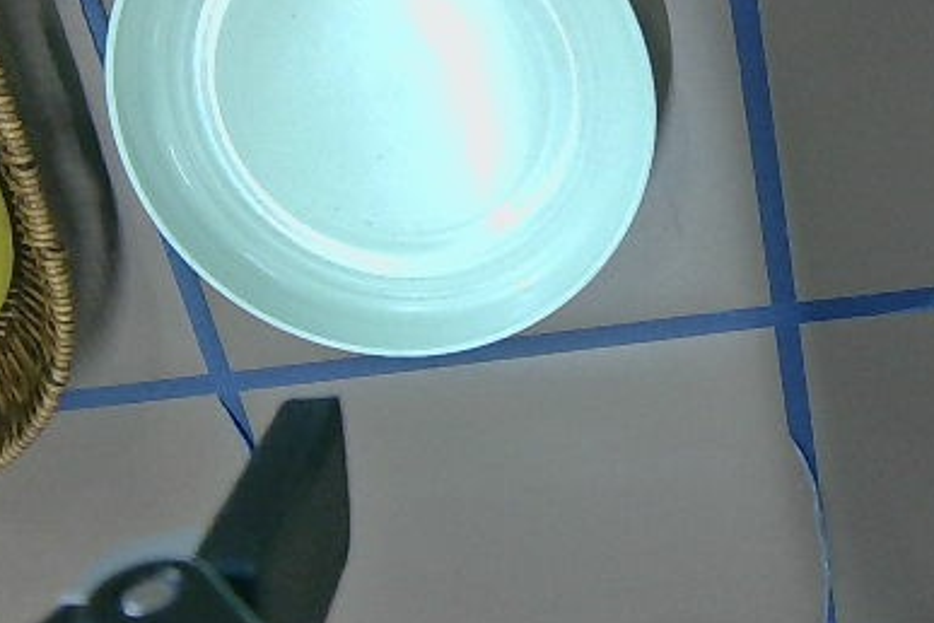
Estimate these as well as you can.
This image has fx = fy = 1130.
shift to point the fingers at the pale mint plate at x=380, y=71	left 98 millimetres, then up 13 millimetres
sensor-to-pale mint plate distance	414 millimetres
